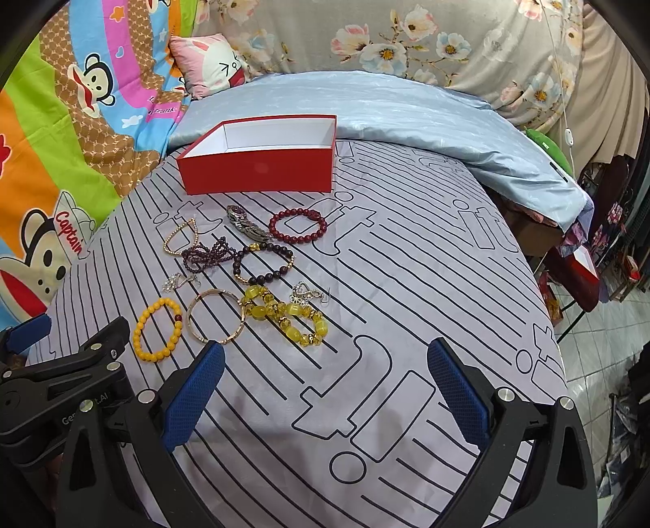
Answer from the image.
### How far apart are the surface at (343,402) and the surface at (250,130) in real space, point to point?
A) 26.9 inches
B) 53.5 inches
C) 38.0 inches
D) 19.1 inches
D) 19.1 inches

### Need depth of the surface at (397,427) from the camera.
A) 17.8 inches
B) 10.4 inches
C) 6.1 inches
C) 6.1 inches

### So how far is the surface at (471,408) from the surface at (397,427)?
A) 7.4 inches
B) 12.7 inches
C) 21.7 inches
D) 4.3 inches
D) 4.3 inches

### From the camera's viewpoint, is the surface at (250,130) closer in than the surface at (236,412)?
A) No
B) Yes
A) No

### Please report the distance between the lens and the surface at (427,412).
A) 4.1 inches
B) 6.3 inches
B) 6.3 inches

